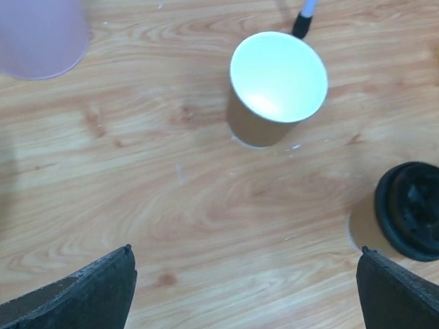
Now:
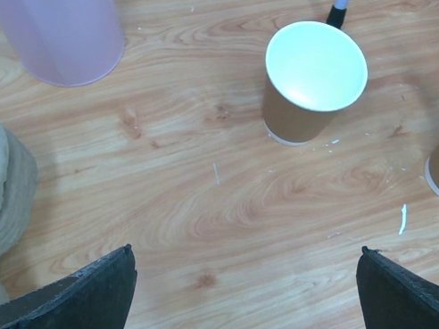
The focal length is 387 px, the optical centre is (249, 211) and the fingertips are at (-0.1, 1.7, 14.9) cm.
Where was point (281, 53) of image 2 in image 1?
[245, 63]
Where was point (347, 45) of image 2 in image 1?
[309, 59]
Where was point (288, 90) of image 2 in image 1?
[252, 101]
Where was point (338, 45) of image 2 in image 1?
[301, 58]
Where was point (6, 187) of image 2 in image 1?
out of view
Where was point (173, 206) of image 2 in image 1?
[136, 206]
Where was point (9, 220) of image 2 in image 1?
out of view
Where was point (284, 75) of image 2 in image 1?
[247, 85]
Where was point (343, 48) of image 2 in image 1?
[306, 61]
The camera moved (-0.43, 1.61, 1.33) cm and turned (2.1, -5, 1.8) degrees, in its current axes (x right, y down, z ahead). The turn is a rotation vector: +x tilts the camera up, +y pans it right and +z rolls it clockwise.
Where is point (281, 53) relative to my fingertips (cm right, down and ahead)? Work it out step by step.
In image 1: (245, 63)
Lens distortion: small
With the camera's turn undone = (245, 63) rotated by (-2.1, 5, -1.8) degrees = (274, 78)
Disparity in y = 78 - 53 = 25 px
Pixels from centre = 78 - 211 = -133 px
Depth = (focal length * move down - pixels from centre * move ahead) / disparity = (387 * 1.61 - (-133) * 1.33) / 25 = (623.07 - (-176.89)) / 25 = 799.96 / 25 = 32.0 cm
Right of the camera = (x - centre x) * depth / focal length = (281 - 249) * 32.0 / 387 = 2.6 cm
Down from the camera = (y - centre y) * depth / focal length = (53 - 211) * 32.0 / 387 = -13.1 cm
From the fingertips = (right, down, depth) - fingertips = (2.6, -13.1, 32.0) - (-0.1, 1.7, 14.9) = (2.7, -14.8, 17.1) cm
Between the fingers? no
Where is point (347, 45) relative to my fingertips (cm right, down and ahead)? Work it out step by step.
In image 1: (309, 59)
Lens distortion: small
With the camera's turn undone = (309, 59) rotated by (-2.1, 5, -1.8) degrees = (338, 70)
Disparity in y = 70 - 45 = 25 px
Pixels from centre = 70 - 211 = -141 px
Depth = (focal length * move down - pixels from centre * move ahead) / disparity = (387 * 1.61 - (-141) * 1.33) / 25 = (623.07 - (-187.53)) / 25 = 810.6 / 25 = 32.4 cm
Right of the camera = (x - centre x) * depth / focal length = (347 - 249) * 32.4 / 387 = 8.2 cm
Down from the camera = (y - centre y) * depth / focal length = (45 - 211) * 32.4 / 387 = -13.9 cm
From the fingertips = (right, down, depth) - fingertips = (8.2, -13.9, 32.4) - (-0.1, 1.7, 14.9) = (8.3, -15.6, 17.5) cm
Between the fingers? no
